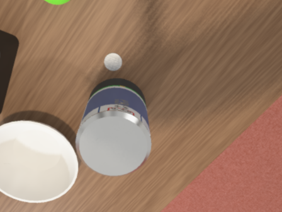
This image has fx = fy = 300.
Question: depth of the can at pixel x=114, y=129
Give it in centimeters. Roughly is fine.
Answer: About 28 centimeters.

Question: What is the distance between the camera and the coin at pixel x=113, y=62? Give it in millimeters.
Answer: Depth: 366 millimeters.

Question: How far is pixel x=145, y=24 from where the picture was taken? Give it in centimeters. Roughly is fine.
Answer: I'd say 35 centimeters.

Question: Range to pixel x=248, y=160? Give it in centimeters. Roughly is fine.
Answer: Pixel x=248, y=160 sits about 142 centimeters away.

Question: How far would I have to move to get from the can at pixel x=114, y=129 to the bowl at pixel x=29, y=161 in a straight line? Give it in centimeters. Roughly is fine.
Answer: 19 centimeters

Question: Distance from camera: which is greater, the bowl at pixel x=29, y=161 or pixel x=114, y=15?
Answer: The bowl at pixel x=29, y=161, I'd say.

